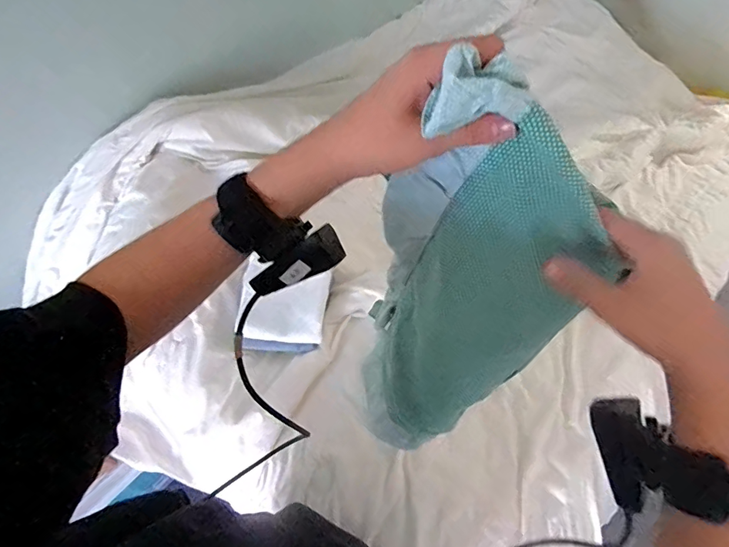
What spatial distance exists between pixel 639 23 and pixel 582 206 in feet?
5.32

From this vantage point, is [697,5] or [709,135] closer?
[709,135]

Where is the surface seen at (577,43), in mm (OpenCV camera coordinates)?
(625, -676, 1283)

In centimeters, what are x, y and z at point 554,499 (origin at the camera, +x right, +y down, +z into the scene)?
(33.2, 39.8, 76.4)

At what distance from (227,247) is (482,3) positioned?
1.31m

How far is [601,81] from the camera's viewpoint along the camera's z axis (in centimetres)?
126.1

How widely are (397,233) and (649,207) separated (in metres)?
1.03

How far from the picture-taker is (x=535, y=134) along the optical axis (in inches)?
9.39

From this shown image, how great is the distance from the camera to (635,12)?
1.40 meters

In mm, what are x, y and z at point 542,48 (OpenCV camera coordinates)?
(530, -669, 1299)

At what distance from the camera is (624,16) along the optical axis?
1396 mm

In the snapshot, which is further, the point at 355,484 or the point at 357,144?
the point at 355,484

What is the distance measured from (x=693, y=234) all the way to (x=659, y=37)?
766 millimetres

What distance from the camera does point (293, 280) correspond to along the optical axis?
0.32 m

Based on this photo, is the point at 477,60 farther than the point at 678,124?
No

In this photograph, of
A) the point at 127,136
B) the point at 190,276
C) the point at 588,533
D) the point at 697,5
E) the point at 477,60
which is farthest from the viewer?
the point at 697,5

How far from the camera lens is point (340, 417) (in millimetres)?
818

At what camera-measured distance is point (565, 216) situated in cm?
27.4

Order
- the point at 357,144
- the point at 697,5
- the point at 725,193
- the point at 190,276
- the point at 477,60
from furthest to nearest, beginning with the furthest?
the point at 697,5 → the point at 725,193 → the point at 190,276 → the point at 357,144 → the point at 477,60

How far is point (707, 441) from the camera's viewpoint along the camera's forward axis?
23.7 centimetres

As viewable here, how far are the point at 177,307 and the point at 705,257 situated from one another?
1.27 meters

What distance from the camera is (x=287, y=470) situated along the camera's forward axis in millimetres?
789
